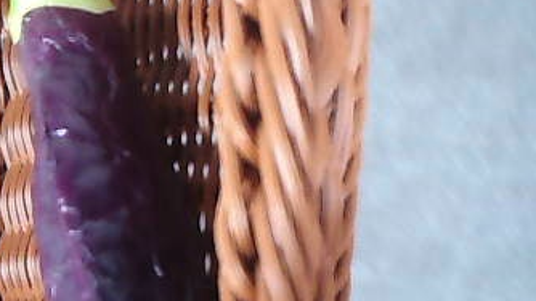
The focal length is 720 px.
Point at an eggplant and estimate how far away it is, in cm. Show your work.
Location: (127, 288)
Edge pixels: (34, 205), (177, 185)
Apparent size = sqrt((177 - 34)^2 + (205 - 185)^2) = 144 px
Physical size: about 3.4 cm
Depth = focal length * physical size / apparent size = 720 * 3.4 / 144 = 17.0 cm
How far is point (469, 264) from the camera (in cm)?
31.2
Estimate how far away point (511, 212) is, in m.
0.309
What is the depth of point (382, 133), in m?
0.339
